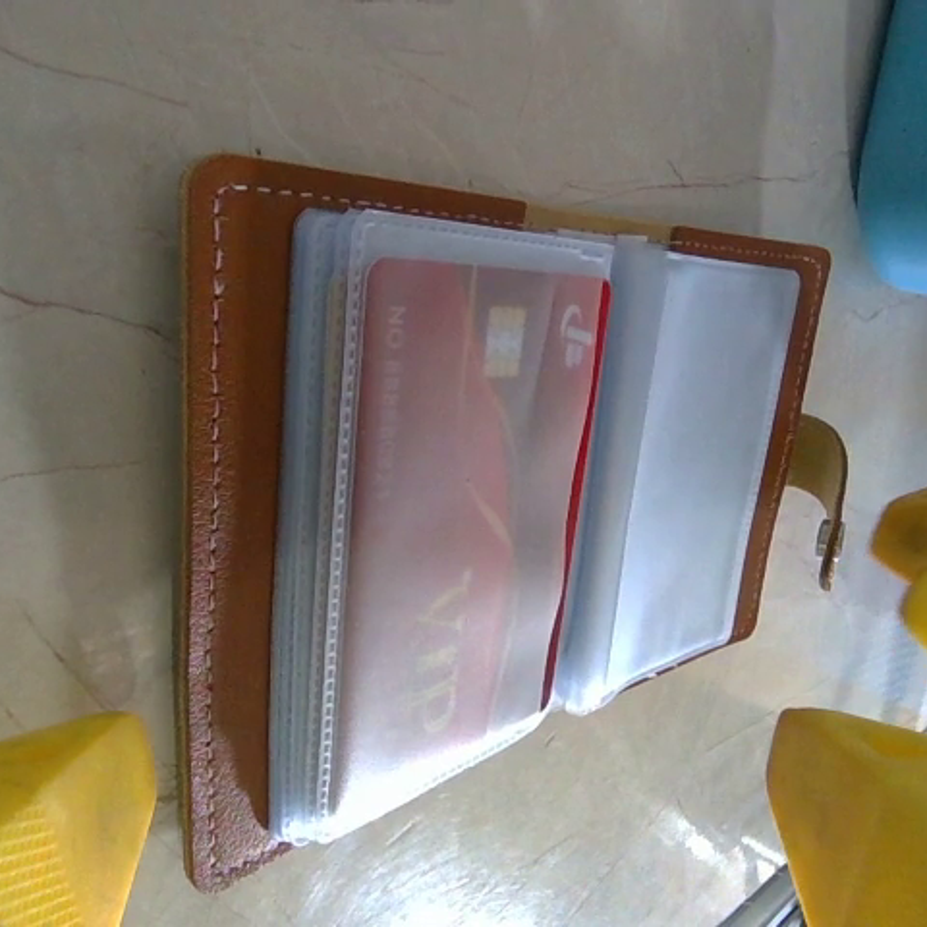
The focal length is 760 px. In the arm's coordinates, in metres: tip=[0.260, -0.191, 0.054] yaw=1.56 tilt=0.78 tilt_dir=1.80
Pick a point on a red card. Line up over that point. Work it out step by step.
Red card: pixel (464, 524)
Spot straight below the gripper: (338, 673)
Gap right in the picture ≈ 0.024 m
Gap up in the picture ≈ 0.017 m
Picture right, in the arm's axes = (cos(yaw), sin(yaw)) = (cos(1.56), sin(1.56)) = (0.011, 1.000)
Picture up, in the arm's axes = (-sin(yaw), cos(yaw)) = (-1.000, 0.011)
Move = gap right × picture right + gap up × picture up = 0.024 × (0.011, 1.000) + 0.017 × (-1.000, 0.011) = (-0.017, 0.024) m
Goal = tip + move = (0.260, -0.191) + (-0.017, 0.024) = (0.243, -0.167) m
Length of the move = √((-0.017)² + 0.024²) = 0.029 m
Already lined up (within 0.02 m)? 0.029 ≥ 0.02, so no
